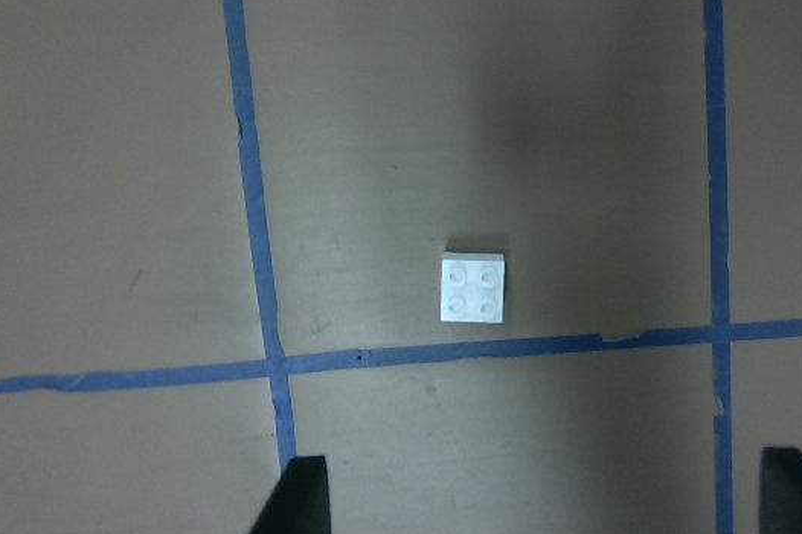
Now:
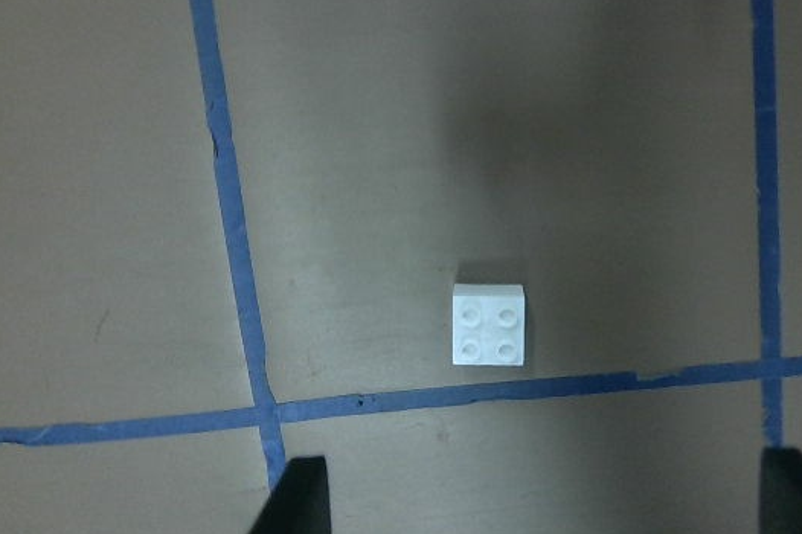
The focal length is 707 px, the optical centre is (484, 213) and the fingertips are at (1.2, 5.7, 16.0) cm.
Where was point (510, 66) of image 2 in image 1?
[499, 65]
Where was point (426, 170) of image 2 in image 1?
[422, 153]
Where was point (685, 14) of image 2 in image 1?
[647, 23]
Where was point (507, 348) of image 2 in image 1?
[488, 306]
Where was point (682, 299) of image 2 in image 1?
[643, 270]
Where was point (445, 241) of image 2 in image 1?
[438, 215]
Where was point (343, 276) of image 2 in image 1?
[348, 244]
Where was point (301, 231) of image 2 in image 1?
[312, 203]
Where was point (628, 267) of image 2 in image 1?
[597, 240]
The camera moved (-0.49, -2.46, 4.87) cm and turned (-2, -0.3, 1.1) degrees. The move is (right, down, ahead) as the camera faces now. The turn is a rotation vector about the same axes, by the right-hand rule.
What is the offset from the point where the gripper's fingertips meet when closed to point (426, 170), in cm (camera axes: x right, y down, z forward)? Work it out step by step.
Match in image 1: (422, 153)
Lens distortion: small
Corrected for the turn = (422, 153) rotated by (2, 0.3, -1.1) degrees = (424, 129)
Shift in y = 129 - 170 = -41 px
Pixels from centre = 129 - 213 = -84 px
Depth = (focal length * move down - pixels from centre * move ahead) / shift = (707 * (-2.46) - (-84) * 4.87) / (-41) = (-1739.22 - (-409.08)) / (-41) = -1330.14 / (-41) = 32.4 cm
Right of the camera = (x - centre x) * depth / focal length = (426 - 484) * 32.4 / 707 = -2.7 cm
Down from the camera = (y - centre y) * depth / focal length = (170 - 213) * 32.4 / 707 = -2.0 cm
From the fingertips = (right, down, depth) - fingertips = (-2.7, -2.0, 32.4) - (1.2, 5.7, 16.0) = (-3.9, -7.7, 16.4) cm
Would closing now pinch that exact spot? no
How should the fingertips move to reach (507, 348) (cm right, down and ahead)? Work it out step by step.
Match in image 1: (488, 306)
Lens distortion: small
Corrected for the turn = (488, 306) rotated by (2, 0.3, -1.1) degrees = (493, 281)
Shift in y = 281 - 348 = -67 px
Pixels from centre = 281 - 213 = 68 px
Depth = (focal length * move down - pixels from centre * move ahead) / shift = (707 * (-2.46) - 68 * 4.87) / (-67) = (-1739.22 - 331.16) / (-67) = -2070.38 / (-67) = 30.9 cm
Right of the camera = (x - centre x) * depth / focal length = (507 - 484) * 30.9 / 707 = 1.0 cm
Down from the camera = (y - centre y) * depth / focal length = (348 - 213) * 30.9 / 707 = 5.9 cm
From the fingertips = (right, down, depth) - fingertips = (1.0, 5.9, 30.9) - (1.2, 5.7, 16.0) = (-0.2, 0.2, 14.9) cm
Would closing now pinch that exact spot? no
